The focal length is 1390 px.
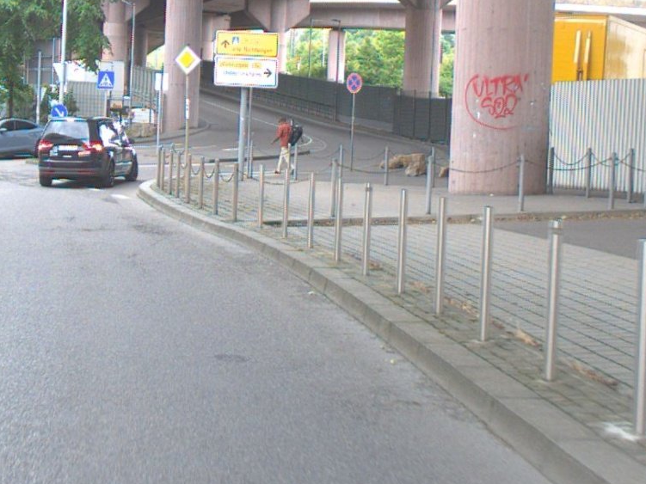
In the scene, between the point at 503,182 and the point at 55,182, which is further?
the point at 55,182

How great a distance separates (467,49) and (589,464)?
22970mm

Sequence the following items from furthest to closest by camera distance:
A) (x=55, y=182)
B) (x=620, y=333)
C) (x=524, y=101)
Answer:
(x=55, y=182) > (x=524, y=101) > (x=620, y=333)

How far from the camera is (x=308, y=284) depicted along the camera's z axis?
14.9 m

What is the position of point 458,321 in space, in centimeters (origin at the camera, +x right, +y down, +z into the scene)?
(102, 58, 1084)

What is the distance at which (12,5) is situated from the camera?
190ft

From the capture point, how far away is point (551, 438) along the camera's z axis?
6988 mm

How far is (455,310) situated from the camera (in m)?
11.6

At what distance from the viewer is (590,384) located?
326 inches

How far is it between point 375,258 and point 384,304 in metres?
5.16

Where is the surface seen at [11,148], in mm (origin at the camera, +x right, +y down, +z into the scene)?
(-10792, -3068, 47358)

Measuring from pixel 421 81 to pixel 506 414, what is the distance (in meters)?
70.8

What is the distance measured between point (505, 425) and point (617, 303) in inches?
209

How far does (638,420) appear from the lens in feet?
24.0

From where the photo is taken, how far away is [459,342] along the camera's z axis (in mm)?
9777

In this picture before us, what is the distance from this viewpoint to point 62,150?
34.0 m

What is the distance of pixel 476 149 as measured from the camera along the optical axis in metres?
28.7

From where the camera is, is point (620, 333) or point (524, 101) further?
point (524, 101)

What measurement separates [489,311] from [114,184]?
2412cm

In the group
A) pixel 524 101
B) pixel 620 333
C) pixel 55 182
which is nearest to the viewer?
pixel 620 333

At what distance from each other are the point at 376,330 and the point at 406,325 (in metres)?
0.92

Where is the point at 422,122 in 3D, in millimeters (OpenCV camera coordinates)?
(5216, -5989, 73690)

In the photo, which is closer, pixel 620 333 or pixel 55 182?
pixel 620 333
